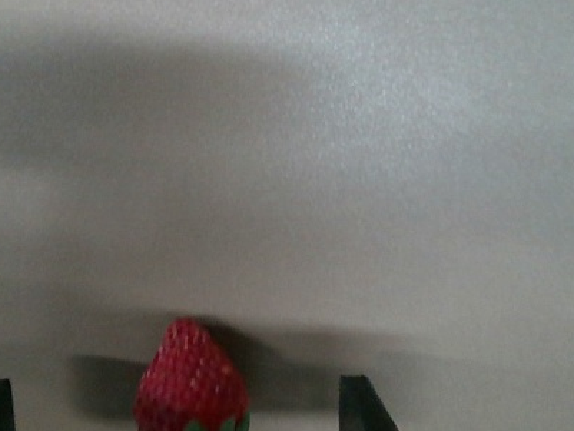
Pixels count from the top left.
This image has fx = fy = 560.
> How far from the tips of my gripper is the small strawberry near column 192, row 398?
I'd put it at 2 cm.
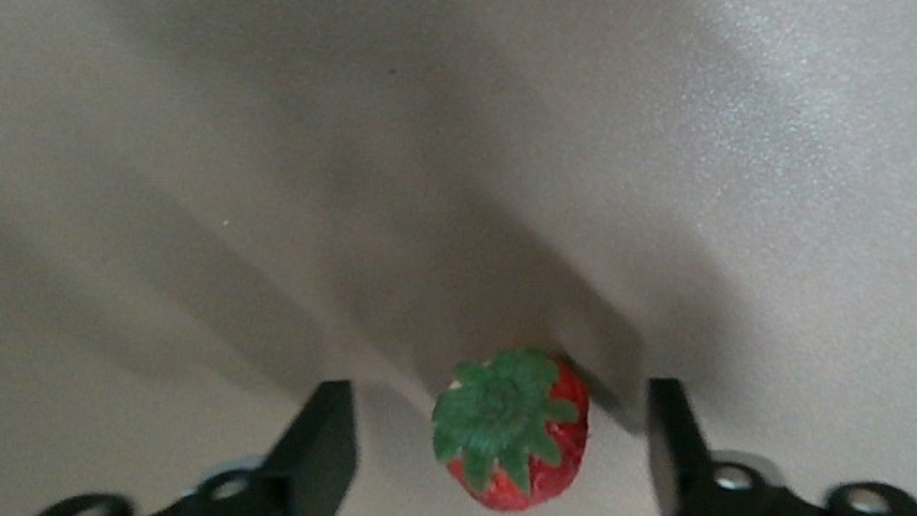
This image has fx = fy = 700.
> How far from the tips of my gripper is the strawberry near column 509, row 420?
I'd put it at 3 cm.
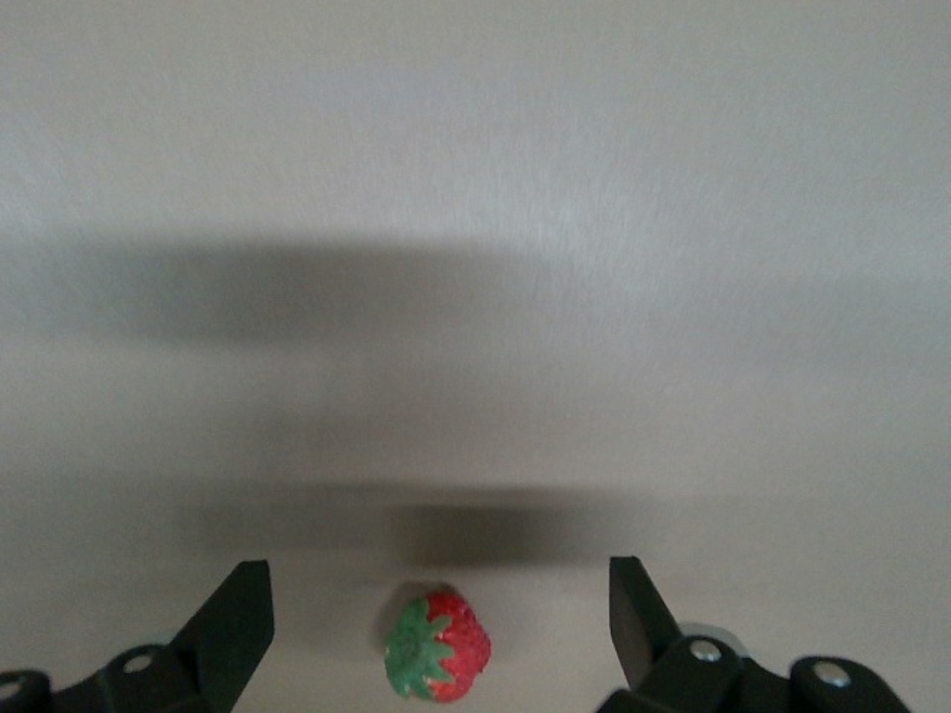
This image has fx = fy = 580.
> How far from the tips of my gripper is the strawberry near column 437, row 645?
I'd put it at 3 cm.
